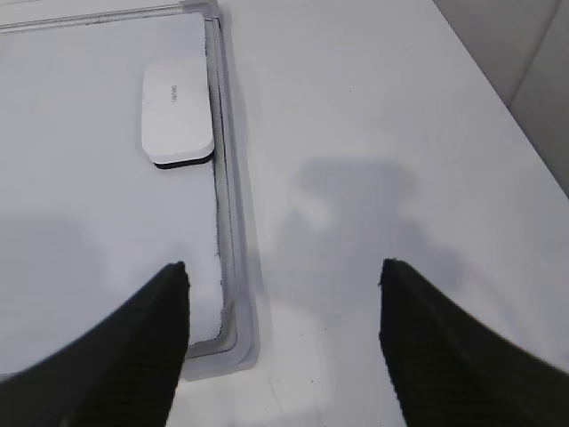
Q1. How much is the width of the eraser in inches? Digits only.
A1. 2.4

